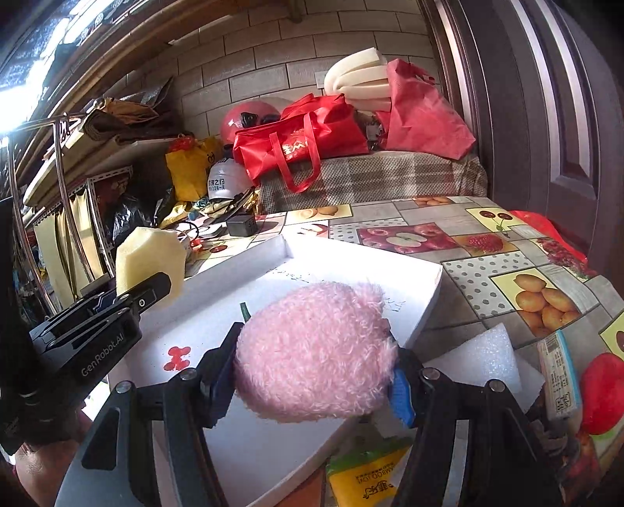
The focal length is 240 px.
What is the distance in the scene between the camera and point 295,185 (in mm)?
701

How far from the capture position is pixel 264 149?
0.67m

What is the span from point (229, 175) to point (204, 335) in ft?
2.39

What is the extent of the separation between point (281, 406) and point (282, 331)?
0.03m

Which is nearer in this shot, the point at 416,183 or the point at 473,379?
the point at 473,379

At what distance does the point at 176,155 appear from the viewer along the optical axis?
2.416 feet

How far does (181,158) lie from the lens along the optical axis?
0.76 meters

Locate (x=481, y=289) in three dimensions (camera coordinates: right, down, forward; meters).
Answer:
(0.213, 0.031, 0.240)

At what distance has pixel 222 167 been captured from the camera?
823 mm

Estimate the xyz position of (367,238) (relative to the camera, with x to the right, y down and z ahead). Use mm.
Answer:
(104, -47, 416)

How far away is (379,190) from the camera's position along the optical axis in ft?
2.24

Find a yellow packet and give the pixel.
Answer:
(366,475)

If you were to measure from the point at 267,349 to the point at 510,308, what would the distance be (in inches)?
10.61

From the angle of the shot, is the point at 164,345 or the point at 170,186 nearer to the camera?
the point at 164,345

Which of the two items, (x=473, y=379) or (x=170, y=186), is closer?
(x=473, y=379)

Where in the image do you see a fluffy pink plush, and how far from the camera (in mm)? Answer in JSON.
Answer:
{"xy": [316, 351], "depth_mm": 84}

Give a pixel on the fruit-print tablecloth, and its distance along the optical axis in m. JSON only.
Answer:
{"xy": [468, 249], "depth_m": 0.320}

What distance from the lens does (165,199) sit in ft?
2.75

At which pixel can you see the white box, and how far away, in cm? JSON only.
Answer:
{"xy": [273, 448], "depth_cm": 12.7}

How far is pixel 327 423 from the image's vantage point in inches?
5.58

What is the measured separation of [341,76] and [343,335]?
826mm
